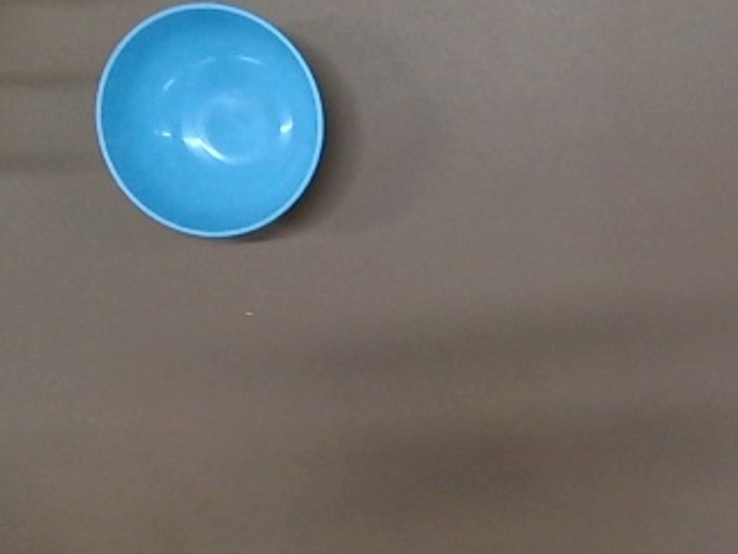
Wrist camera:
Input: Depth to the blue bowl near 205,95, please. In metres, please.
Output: About 0.553 metres
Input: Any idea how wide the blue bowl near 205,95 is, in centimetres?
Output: About 13.6 centimetres
